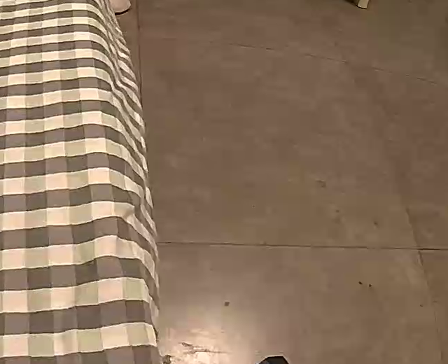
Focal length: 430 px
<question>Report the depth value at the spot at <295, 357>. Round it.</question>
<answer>0.70 m</answer>
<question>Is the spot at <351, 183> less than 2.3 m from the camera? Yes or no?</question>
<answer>yes</answer>
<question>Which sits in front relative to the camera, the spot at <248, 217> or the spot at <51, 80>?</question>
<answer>the spot at <51, 80></answer>
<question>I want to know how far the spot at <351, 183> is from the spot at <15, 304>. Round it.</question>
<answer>0.90 m</answer>
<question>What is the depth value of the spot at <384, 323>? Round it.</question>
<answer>0.78 m</answer>
